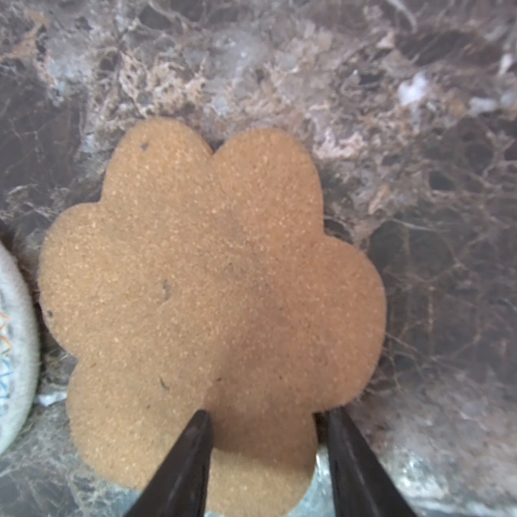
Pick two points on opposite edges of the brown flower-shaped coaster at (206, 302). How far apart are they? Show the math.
Real size: about 12.0 cm
Edges: (41, 259), (376, 361)
Apparent size = sqrt((376 - 41)^2 + (361 - 259)^2) = 350 px
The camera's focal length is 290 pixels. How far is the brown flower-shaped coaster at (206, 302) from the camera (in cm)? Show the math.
Depth = focal length * real size / apparent size = 290 * 12.0 / 350 = 9.9 cm
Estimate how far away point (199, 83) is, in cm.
9.7
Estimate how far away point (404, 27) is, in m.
0.086
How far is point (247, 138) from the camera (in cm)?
9.2
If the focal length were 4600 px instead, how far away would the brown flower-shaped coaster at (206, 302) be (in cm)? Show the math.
Depth = focal length * real size / apparent size = 4600 * 12.0 / 350 = 157.7 cm
